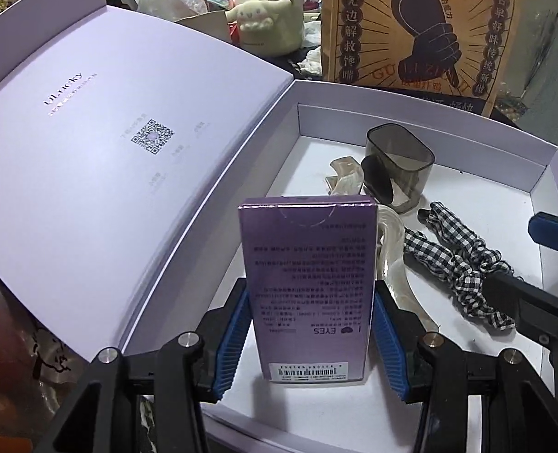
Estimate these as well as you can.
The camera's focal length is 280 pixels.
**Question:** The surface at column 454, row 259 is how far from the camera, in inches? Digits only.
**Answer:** 5.2

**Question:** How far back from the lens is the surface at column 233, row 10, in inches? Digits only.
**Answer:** 10.9

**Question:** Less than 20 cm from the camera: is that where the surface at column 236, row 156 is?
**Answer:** yes

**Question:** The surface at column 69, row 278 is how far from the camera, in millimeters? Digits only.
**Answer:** 100

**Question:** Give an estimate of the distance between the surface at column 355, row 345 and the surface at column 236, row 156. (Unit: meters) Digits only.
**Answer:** 0.114

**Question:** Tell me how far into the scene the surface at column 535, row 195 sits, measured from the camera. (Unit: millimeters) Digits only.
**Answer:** 159

